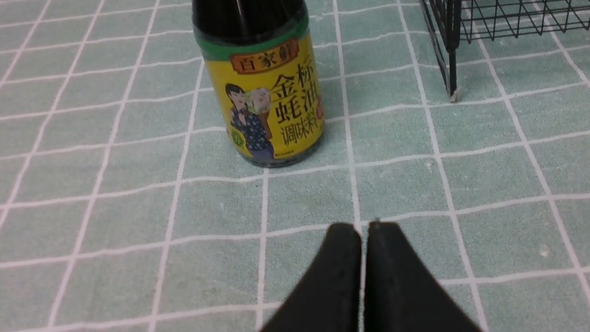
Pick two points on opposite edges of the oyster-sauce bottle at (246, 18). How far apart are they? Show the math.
Real span ≈ 5.3 cm
Opposite edges: (194, 27), (307, 9)
Span in pixels = sqrt((307 - 194)^2 + (27 - 9)^2) = 114 px
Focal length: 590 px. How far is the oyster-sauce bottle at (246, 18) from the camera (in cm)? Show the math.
Depth = focal length * real span / span in pixels = 590 * 5.3 / 114 = 27.4 cm
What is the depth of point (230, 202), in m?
0.307
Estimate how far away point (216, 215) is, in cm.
30.1
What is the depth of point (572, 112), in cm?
33.5
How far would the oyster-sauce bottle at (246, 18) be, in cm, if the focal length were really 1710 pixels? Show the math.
Depth = focal length * real span / span in pixels = 1710 * 5.3 / 114 = 79.5 cm
